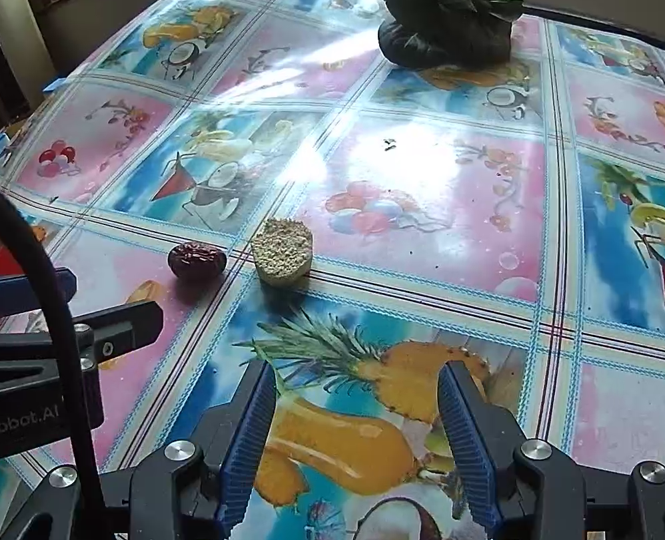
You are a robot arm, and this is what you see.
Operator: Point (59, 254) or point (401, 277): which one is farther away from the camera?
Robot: point (59, 254)
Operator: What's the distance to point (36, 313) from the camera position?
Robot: 20.4 cm
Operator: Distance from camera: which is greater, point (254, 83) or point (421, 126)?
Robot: point (254, 83)
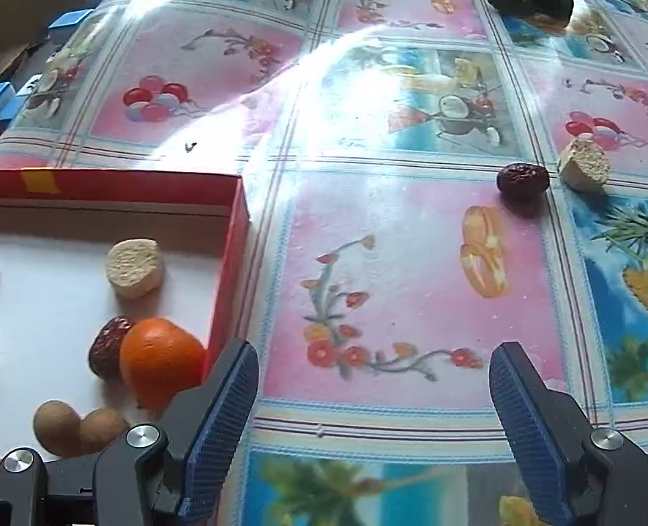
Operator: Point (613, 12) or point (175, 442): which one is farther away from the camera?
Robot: point (613, 12)
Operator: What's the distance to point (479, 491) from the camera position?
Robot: 14.7 cm
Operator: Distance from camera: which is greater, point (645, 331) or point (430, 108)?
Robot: point (430, 108)
